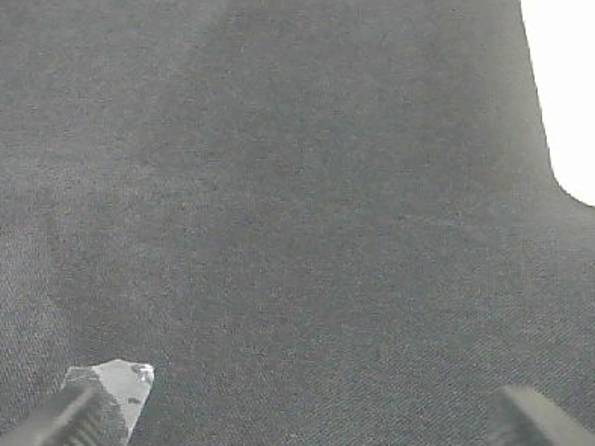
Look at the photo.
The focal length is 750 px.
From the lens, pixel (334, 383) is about 38.3 centimetres away.
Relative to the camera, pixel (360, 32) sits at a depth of 57.4 centimetres.
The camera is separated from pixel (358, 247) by 44.1 centimetres.
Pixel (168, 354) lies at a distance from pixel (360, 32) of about 30.0 centimetres.
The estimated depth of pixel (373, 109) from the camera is 51.7 centimetres.
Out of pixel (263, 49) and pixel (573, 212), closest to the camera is pixel (573, 212).
